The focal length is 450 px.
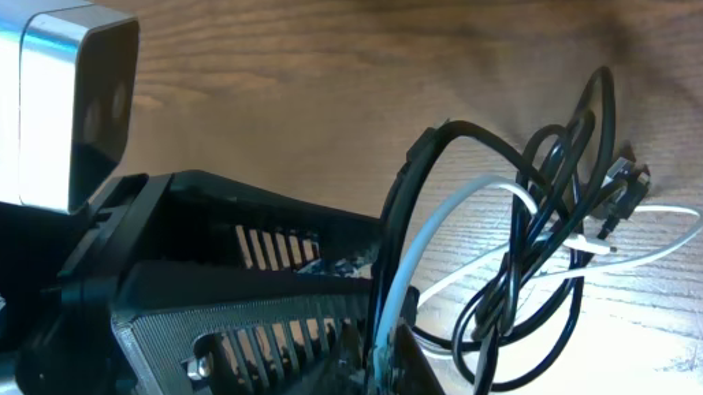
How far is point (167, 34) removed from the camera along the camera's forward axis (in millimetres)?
432

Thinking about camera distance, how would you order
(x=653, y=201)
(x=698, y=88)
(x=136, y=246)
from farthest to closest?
(x=653, y=201) → (x=698, y=88) → (x=136, y=246)

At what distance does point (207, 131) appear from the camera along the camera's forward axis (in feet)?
1.41

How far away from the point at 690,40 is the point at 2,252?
28.9 centimetres

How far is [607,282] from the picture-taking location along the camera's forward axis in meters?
0.26

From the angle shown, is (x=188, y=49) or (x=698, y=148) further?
(x=188, y=49)

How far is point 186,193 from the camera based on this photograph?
0.503 feet

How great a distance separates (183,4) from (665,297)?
1.432 ft

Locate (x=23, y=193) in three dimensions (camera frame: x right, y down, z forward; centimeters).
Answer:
(-7.1, -0.1, 9.7)

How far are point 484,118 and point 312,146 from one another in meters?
0.14

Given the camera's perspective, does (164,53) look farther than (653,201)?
Yes

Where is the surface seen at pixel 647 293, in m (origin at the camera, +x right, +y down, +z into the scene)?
(0.171, 0.055, 0.249)

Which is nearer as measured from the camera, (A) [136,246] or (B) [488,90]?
(A) [136,246]

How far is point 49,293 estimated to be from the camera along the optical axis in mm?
113

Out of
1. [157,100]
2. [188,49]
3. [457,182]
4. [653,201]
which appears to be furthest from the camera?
[157,100]

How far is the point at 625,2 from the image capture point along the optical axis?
0.23 meters

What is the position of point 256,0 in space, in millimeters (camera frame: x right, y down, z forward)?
(-76, -158, 362)

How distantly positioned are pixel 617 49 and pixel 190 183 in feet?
0.74

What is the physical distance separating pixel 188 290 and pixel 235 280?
1.2 centimetres

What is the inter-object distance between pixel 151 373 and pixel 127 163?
47.3cm

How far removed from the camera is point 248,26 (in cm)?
37.3

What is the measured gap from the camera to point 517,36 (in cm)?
26.0

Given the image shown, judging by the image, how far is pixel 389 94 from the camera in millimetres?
315
